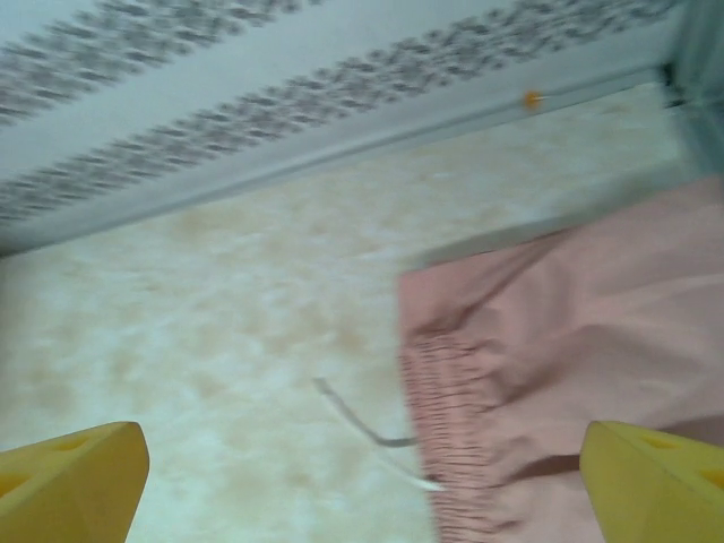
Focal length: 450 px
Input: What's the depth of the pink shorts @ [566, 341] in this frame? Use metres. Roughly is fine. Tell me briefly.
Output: 0.30 m, roughly.
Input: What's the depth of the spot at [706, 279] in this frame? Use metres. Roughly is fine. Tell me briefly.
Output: 0.29 m, roughly.
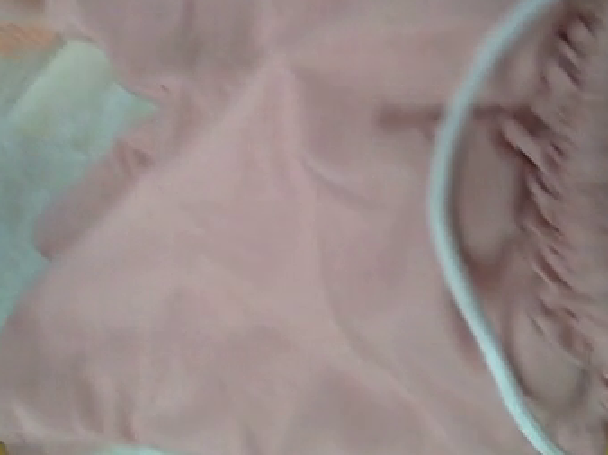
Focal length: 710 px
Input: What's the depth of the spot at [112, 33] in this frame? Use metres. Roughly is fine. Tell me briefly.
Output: 0.47 m, roughly.
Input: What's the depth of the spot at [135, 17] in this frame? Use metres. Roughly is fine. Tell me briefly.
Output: 0.47 m, roughly.
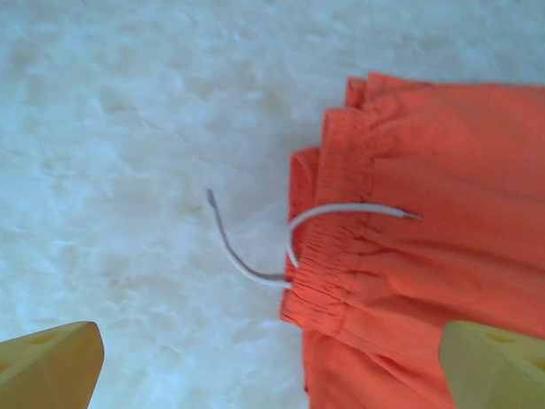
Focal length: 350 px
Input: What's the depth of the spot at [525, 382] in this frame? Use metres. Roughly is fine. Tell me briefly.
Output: 0.07 m, roughly.
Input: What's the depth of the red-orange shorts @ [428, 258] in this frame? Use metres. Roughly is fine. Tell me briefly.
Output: 0.24 m, roughly.
